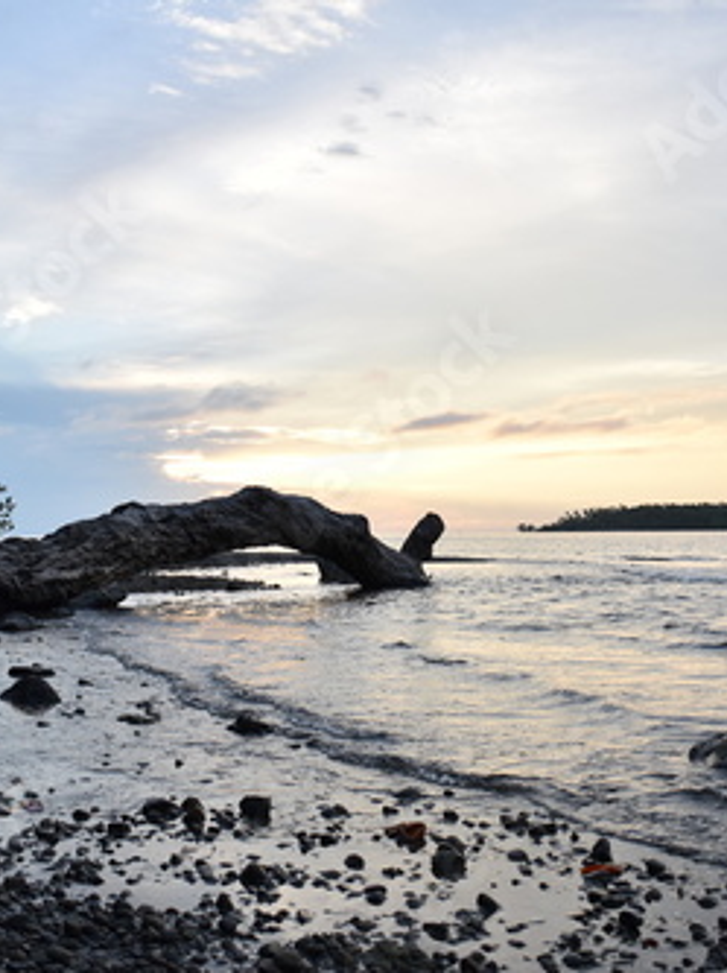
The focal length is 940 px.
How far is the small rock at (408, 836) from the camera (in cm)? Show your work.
Edges: (384, 833), (428, 833)
Actual size ≈ 27.9 cm
Size in the image = 428 − 384 = 44 px
Distance = focal length × actual size / size in the image = 940 × 27.9 / 44 = 596.0 cm
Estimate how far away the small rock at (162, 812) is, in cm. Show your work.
Edges: (138, 811), (181, 811)
Actual size ≈ 29.1 cm
Size in the image = 181 − 138 = 43 px
Distance = focal length × actual size / size in the image = 940 × 29.1 / 43 = 636.1 cm
